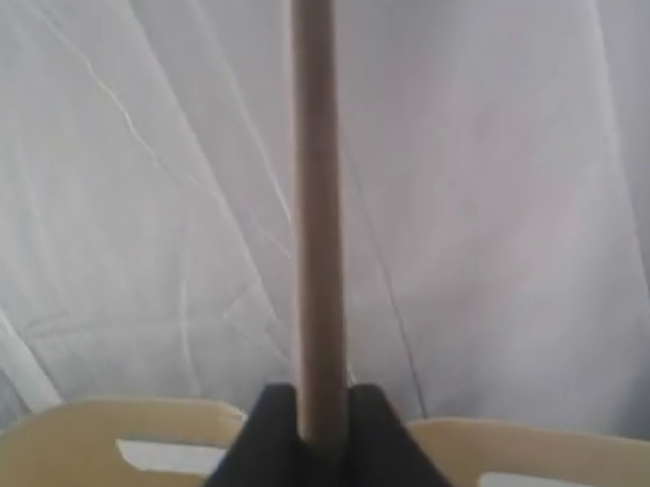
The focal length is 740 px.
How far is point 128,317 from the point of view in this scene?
1.942 ft

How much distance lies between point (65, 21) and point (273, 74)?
0.138 m

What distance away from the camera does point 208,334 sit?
0.574 meters

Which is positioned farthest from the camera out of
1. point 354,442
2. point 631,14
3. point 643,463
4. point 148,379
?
point 148,379

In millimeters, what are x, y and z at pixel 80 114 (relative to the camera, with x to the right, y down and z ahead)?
(-164, -86, 497)

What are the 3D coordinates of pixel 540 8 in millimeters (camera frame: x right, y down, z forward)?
(106, -115, 367)

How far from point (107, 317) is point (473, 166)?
33.0cm

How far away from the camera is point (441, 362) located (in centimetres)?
51.4

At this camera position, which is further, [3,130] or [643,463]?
[3,130]

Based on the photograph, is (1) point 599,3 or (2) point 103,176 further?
(2) point 103,176

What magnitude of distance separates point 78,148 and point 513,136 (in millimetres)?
293

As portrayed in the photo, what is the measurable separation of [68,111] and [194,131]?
94 mm

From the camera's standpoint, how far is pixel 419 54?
1.310 feet

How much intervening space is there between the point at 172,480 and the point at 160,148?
21.4 cm

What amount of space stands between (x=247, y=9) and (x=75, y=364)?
1.217ft

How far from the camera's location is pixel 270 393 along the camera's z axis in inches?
4.41

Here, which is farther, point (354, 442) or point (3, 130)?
point (3, 130)

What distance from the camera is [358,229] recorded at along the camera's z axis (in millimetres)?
477

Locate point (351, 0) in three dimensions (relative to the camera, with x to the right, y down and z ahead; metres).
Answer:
(0.014, -0.129, 0.393)

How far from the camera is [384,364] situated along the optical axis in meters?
0.534

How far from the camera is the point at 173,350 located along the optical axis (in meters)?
0.596

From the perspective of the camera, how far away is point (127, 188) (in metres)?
0.520

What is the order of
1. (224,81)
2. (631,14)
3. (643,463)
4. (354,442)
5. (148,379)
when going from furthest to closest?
(148,379)
(224,81)
(631,14)
(643,463)
(354,442)
